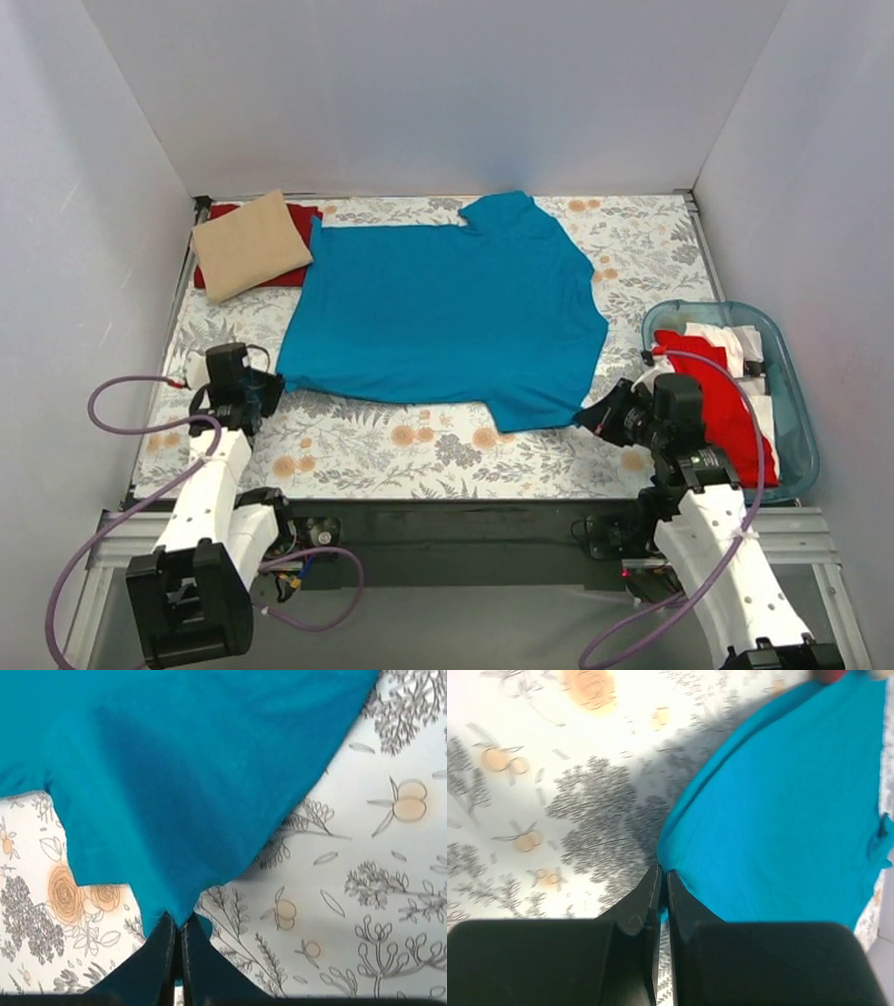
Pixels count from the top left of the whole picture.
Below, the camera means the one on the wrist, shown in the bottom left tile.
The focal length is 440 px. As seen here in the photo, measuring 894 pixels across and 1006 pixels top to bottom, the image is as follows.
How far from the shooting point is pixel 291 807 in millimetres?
188

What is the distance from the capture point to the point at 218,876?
184 mm

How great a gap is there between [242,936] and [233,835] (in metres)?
0.052

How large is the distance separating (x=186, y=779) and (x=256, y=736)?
35 mm

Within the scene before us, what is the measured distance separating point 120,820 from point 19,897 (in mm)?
183

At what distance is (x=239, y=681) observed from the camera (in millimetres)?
193

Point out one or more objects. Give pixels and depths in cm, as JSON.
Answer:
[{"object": "teal cloth", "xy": [161, 711], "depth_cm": 20.8}]

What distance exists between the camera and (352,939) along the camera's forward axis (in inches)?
7.10

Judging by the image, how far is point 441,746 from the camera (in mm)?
159

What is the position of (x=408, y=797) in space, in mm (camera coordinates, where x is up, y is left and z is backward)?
(15, -67, -166)

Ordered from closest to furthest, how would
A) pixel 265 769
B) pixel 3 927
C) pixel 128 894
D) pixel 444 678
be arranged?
pixel 444 678, pixel 265 769, pixel 128 894, pixel 3 927

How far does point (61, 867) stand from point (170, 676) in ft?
0.488

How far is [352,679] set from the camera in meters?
0.170

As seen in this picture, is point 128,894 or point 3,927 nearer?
point 128,894

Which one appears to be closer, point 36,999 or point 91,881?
point 36,999

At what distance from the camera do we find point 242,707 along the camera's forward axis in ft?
0.633

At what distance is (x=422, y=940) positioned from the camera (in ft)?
0.544

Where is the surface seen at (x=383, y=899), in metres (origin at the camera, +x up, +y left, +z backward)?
(-0.023, -0.061, -0.172)
